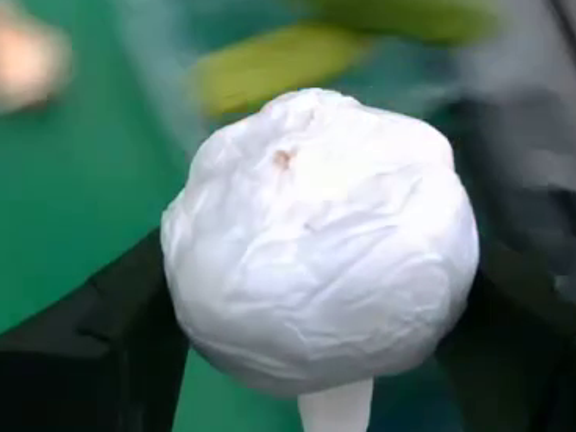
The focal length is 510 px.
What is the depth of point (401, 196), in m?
0.07
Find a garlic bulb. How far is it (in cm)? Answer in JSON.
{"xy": [318, 238], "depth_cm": 7.2}
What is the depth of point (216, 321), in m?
0.07
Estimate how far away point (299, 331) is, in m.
0.07
